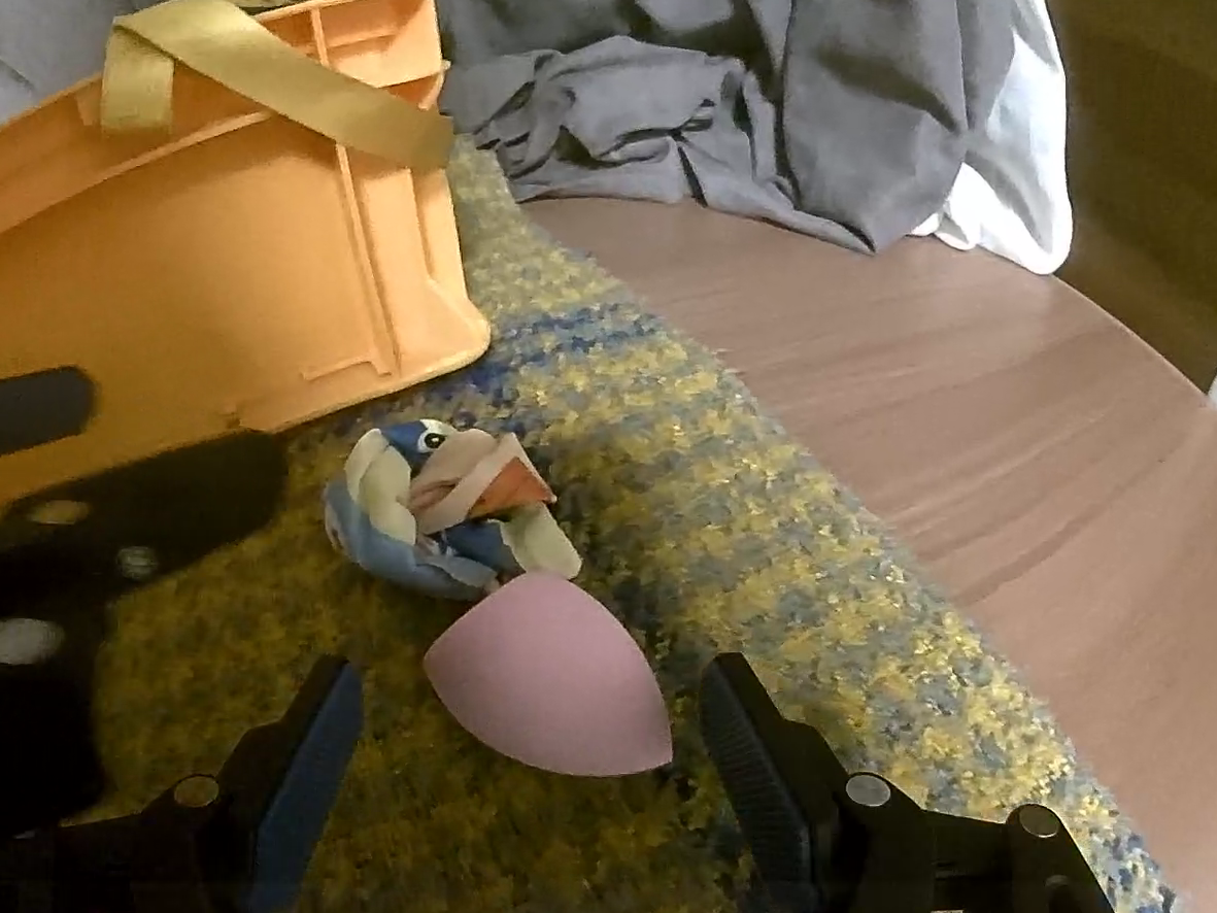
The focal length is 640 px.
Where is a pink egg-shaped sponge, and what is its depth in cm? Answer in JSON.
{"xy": [539, 671], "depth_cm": 11.7}
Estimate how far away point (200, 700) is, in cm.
14.5
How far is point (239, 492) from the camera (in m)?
0.095
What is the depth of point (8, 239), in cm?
12.8
